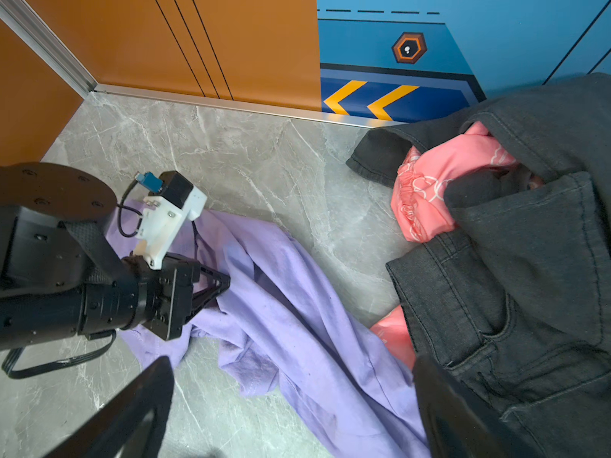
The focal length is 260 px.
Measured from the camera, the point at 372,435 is 27.3 centimeters away.
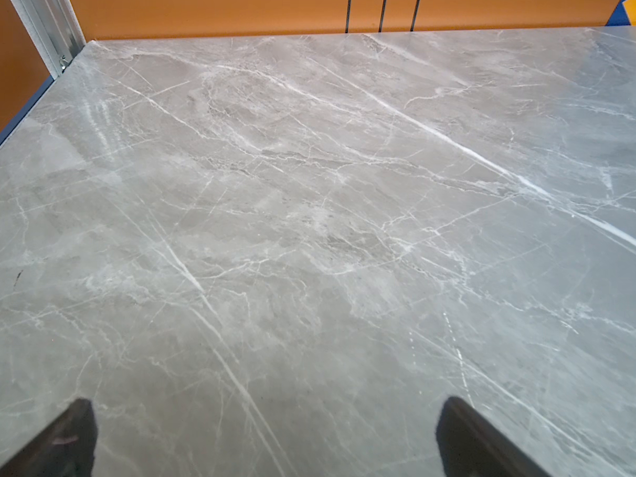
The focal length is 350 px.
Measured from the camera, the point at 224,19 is 38.5 centimeters away.
